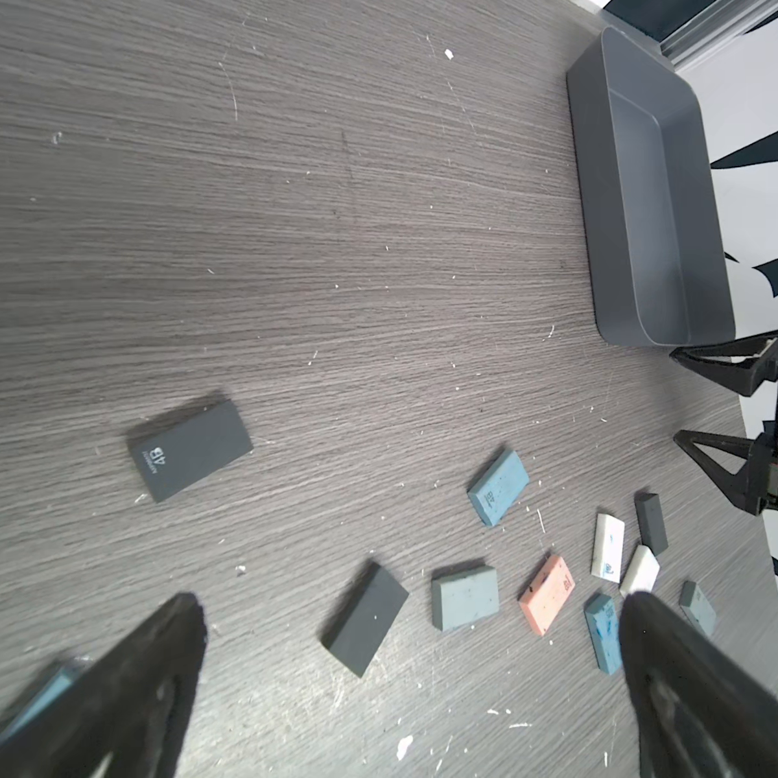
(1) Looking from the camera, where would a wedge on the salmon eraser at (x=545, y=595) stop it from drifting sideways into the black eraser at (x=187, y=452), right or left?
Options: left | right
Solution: left
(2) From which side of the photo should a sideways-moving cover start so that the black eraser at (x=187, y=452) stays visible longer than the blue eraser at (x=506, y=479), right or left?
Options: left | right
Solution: right
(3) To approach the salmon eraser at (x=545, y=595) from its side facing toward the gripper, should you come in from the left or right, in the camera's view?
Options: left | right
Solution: left
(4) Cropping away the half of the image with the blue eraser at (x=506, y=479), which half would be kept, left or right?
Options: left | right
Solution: left
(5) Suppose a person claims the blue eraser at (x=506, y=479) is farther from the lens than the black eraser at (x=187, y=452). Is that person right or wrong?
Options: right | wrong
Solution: right
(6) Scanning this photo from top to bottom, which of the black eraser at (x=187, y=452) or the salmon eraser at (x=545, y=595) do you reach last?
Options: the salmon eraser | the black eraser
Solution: the salmon eraser
